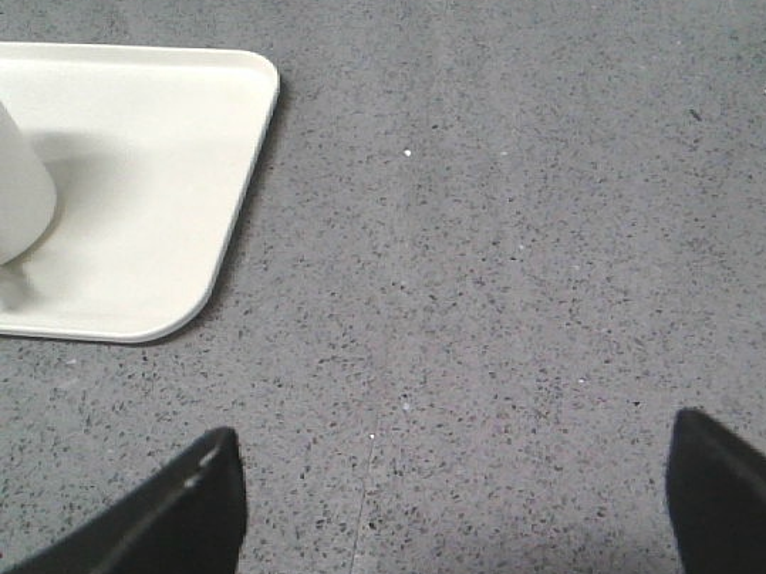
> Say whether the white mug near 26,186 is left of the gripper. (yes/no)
Yes
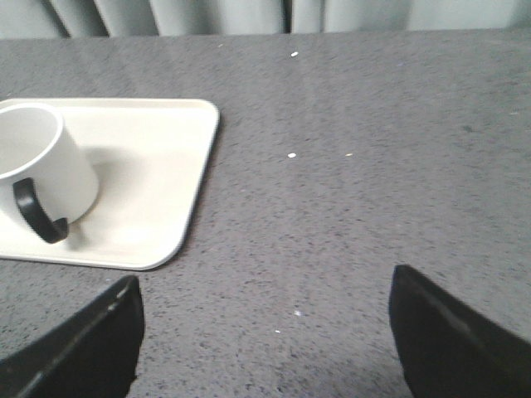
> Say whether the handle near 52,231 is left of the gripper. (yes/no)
Yes
